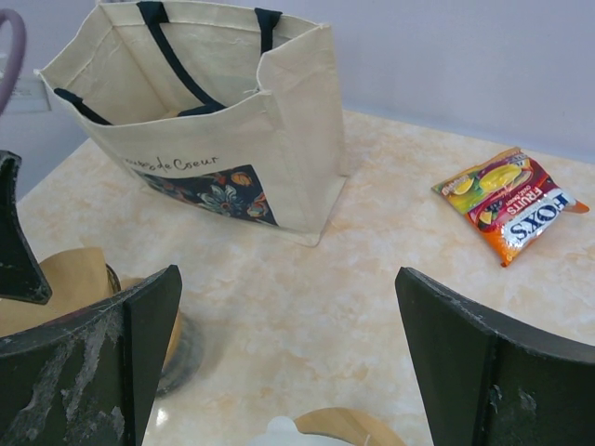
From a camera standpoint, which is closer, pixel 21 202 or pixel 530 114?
pixel 530 114

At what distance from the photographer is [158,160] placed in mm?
409

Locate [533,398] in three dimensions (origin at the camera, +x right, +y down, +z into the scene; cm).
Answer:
(4.3, 3.2, 6.6)

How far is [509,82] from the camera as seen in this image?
0.520 meters

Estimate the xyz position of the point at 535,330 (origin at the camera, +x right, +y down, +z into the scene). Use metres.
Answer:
(0.058, 0.025, 0.087)

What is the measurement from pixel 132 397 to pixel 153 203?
554mm

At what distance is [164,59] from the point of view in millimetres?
515

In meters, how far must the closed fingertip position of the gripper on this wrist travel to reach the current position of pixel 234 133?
0.244

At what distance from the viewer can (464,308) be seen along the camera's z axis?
100 millimetres

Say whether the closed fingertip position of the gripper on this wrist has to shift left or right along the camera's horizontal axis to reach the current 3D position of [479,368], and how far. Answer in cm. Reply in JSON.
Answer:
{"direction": "right", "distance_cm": 4.7}

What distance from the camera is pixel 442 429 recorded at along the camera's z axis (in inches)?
4.15

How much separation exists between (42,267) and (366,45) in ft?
1.768

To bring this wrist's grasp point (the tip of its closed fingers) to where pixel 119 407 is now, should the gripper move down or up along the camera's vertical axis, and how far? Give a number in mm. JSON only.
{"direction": "down", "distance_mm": 29}

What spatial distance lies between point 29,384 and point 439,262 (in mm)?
481

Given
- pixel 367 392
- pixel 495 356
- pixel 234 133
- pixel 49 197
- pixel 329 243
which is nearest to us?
pixel 495 356

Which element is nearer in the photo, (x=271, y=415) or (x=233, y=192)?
(x=271, y=415)

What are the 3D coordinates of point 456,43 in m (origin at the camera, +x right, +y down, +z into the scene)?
(0.227, -0.260, 0.512)

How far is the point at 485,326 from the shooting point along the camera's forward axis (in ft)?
0.285

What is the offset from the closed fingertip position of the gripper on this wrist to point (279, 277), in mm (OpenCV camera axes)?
(-21, 51, 354)

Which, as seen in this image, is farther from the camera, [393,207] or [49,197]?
[49,197]

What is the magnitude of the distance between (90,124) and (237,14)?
212 mm

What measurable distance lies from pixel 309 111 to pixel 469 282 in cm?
29.4

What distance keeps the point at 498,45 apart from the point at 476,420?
1.797 feet

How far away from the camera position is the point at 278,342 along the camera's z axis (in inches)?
17.79

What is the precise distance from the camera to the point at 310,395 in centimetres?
41.2

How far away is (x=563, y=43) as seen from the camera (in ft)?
1.482

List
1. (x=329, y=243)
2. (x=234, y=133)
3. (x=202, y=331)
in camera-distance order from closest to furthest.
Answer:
(x=234, y=133)
(x=202, y=331)
(x=329, y=243)
